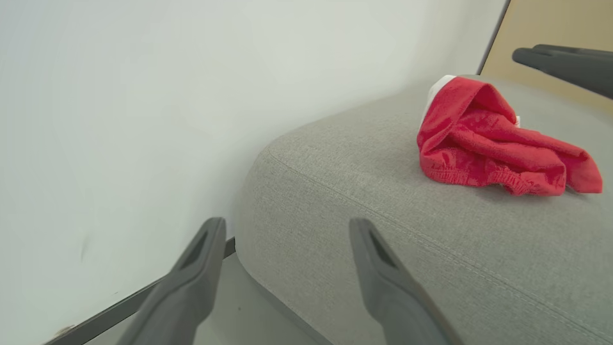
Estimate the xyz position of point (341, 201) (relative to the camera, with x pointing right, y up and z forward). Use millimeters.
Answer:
(43, -35, 377)

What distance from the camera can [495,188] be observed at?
1.207 ft

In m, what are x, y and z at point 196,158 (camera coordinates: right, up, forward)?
(-0.182, 0.023, 0.517)

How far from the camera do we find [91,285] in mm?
459

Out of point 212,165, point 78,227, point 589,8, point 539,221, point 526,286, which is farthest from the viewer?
point 589,8

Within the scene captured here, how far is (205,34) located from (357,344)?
0.459 metres

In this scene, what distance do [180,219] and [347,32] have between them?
0.496 m

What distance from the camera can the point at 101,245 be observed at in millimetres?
444

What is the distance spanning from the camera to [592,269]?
0.930 ft

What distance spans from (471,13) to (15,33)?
4.262ft

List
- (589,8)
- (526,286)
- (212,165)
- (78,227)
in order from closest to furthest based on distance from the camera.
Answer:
(526,286)
(78,227)
(212,165)
(589,8)

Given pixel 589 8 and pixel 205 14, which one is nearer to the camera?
pixel 205 14

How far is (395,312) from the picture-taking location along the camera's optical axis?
7.0 cm

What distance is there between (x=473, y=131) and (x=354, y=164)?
0.139 m

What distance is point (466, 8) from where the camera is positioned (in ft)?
3.597

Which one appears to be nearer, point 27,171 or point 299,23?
point 27,171

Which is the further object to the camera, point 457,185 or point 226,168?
point 226,168

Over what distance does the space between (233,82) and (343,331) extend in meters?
0.404

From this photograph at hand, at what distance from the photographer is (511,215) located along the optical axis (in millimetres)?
334

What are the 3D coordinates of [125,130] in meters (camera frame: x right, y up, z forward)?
(-0.236, 0.056, 0.404)

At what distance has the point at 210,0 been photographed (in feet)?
1.376

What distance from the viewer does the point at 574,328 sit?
0.254 m

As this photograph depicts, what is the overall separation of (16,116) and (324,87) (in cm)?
52.9
